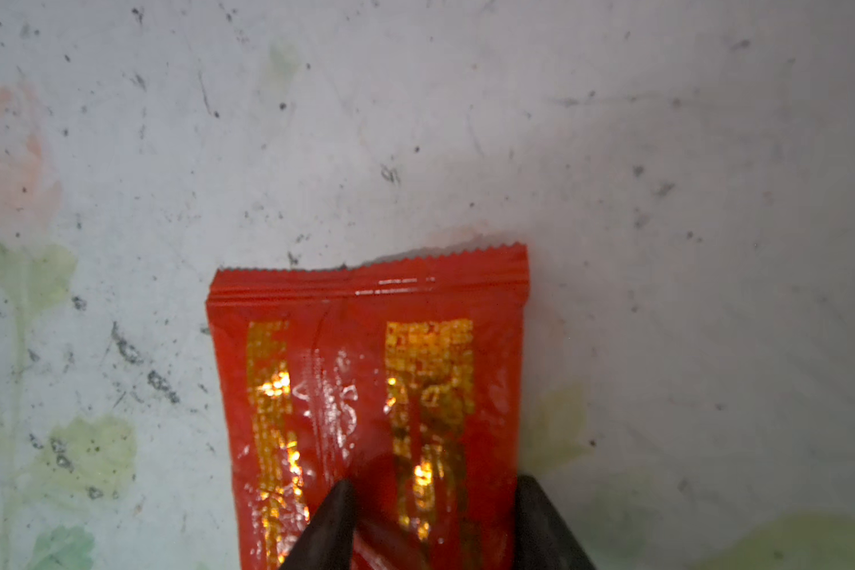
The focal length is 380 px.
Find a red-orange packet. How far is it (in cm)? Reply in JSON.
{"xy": [369, 361], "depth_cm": 8.6}
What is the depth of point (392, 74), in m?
0.092
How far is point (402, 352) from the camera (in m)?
0.085
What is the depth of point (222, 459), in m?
0.118
